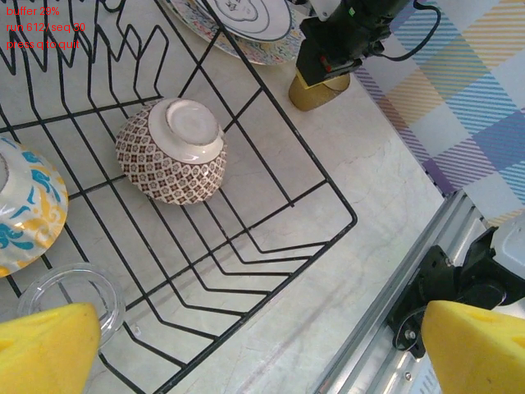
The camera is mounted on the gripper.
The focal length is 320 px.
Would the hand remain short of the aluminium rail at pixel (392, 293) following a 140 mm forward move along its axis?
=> Yes.
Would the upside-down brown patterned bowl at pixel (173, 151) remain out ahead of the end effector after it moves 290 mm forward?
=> No.
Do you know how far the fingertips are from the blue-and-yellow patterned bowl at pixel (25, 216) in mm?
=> Estimated at 209 mm.
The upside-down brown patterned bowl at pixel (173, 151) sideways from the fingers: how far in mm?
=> Probably 76 mm to the left.
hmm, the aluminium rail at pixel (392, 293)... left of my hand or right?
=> I'm going with right.
